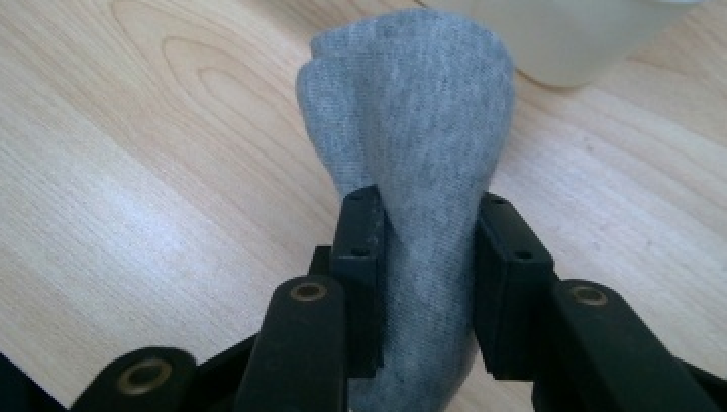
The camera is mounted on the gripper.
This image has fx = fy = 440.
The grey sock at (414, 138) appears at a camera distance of 83 millimeters.
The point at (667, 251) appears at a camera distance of 174 millimeters.
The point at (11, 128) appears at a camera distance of 193 millimeters.
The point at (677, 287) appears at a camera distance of 172 millimeters.
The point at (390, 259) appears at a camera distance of 89 millimeters.
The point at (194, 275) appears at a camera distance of 182 millimeters.
